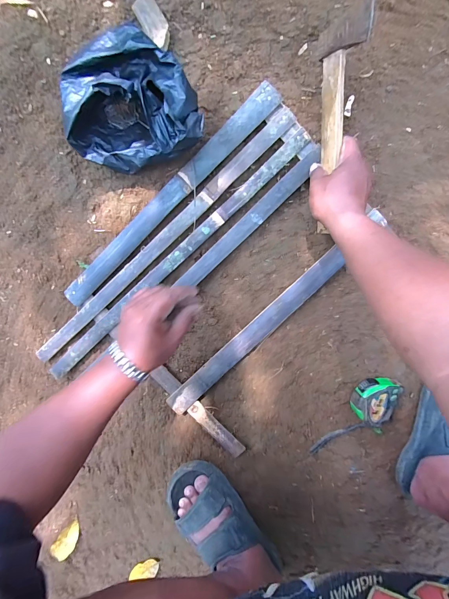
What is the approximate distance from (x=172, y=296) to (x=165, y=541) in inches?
21.14

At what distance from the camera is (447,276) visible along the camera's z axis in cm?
25.9

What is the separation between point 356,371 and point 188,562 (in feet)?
1.663

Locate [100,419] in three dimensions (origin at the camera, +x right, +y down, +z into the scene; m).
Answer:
(-0.142, 0.137, 0.334)

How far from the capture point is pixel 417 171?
47.1cm

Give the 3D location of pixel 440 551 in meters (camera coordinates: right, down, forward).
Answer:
(0.413, 0.483, 0.560)

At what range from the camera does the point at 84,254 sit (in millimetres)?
512

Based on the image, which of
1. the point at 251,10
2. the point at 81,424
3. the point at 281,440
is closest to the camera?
the point at 81,424

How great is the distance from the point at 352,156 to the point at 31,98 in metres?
0.506

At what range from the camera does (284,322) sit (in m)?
0.516

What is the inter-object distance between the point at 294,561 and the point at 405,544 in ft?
0.709

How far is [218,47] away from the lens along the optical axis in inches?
17.61

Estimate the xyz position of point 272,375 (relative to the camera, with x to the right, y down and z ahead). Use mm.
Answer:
(86, 137, 528)

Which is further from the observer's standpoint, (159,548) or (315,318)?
(159,548)

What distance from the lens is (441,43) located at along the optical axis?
44.9 cm

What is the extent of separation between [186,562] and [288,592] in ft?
1.596

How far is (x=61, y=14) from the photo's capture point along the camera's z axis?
0.455 metres

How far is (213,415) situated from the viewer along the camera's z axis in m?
0.546

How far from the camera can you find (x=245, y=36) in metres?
0.444

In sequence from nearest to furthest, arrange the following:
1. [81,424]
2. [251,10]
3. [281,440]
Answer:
[81,424] → [251,10] → [281,440]

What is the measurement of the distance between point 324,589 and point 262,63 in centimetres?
61.9

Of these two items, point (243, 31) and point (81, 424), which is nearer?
point (81, 424)
